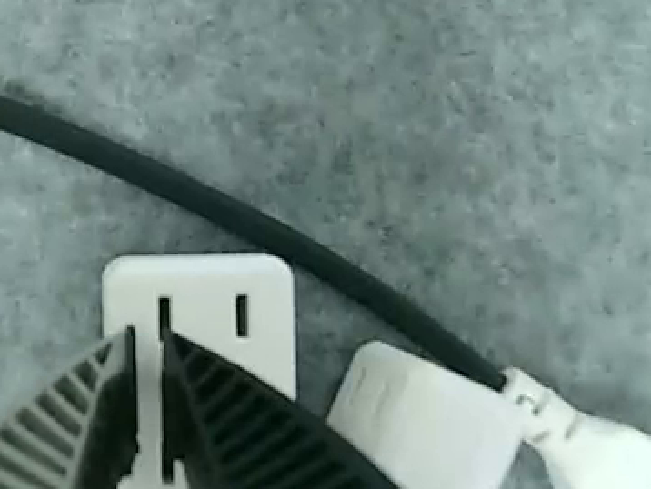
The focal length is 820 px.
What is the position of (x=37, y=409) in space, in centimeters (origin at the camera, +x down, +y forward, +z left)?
(2.1, 10.1, 3.6)

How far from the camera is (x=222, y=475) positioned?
95mm

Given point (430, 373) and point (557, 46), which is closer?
point (430, 373)

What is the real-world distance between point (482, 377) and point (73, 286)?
73 mm

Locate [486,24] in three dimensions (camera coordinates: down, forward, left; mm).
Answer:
(-40, 152, -29)

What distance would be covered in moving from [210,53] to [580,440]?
0.301ft

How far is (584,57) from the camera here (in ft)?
0.522

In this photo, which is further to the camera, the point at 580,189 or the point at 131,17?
the point at 580,189

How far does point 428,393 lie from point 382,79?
0.055 meters

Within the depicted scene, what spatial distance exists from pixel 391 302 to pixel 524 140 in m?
0.040

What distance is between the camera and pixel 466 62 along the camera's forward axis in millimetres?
151

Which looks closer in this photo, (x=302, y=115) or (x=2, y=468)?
(x=2, y=468)

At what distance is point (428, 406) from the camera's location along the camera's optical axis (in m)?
0.131

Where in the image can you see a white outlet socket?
[204, 280]

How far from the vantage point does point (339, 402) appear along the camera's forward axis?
0.144 meters

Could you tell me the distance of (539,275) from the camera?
0.157m

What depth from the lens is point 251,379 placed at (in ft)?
0.369

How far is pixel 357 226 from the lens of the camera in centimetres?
14.5
